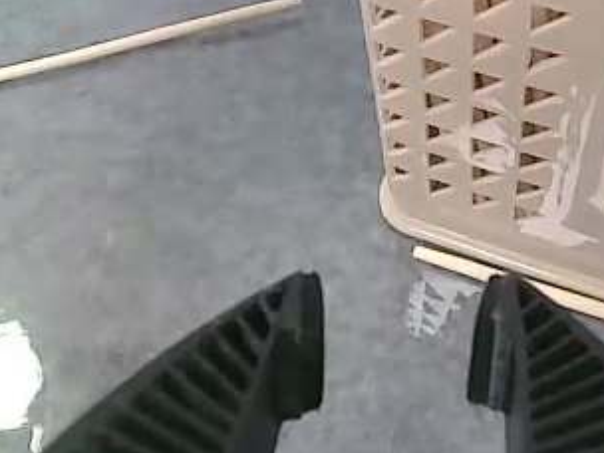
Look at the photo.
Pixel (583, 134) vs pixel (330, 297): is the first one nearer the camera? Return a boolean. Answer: true
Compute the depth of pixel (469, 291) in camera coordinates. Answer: 32.1 centimeters
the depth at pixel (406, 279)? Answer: 32.7 centimeters
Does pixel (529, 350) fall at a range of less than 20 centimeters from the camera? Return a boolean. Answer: true
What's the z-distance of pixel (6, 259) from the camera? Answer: 35.7 centimeters
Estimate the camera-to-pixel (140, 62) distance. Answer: 40.3 centimeters
